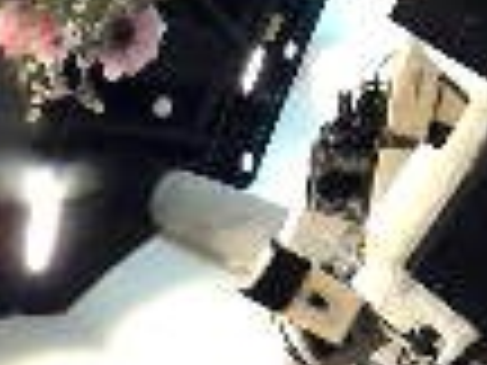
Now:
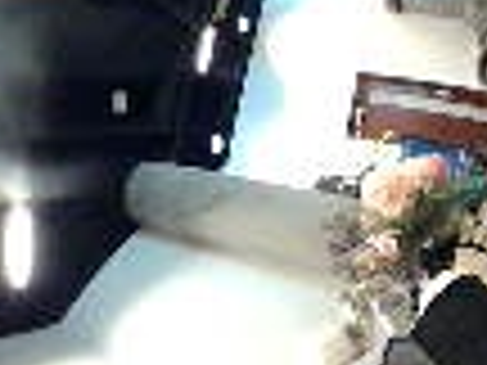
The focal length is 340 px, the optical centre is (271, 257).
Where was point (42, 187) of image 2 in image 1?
[74, 174]
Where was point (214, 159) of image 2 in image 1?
[241, 178]
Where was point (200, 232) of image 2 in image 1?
[217, 246]
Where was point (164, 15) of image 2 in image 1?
[217, 29]
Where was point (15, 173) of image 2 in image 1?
[50, 155]
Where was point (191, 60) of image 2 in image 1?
[237, 77]
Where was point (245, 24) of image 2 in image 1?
[292, 50]
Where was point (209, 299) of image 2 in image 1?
[218, 315]
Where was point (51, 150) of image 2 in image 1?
[88, 140]
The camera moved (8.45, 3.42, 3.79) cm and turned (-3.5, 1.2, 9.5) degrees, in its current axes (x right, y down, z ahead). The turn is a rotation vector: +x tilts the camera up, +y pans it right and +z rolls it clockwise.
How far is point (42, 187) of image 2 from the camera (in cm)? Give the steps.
In image 1: (74, 174)
Lens distortion: too large to triangulate
Depth by eye ≈ 270.8 cm
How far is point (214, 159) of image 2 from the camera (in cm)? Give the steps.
In image 1: (241, 178)
Lens distortion: small
Without the rotation = (241, 178) rotated by (3.5, -1.2, -9.5) degrees = (219, 162)
Parallax in x = 219 - 214 = 5 px, too small to triangulate
Depth by eye ≈ 488.4 cm
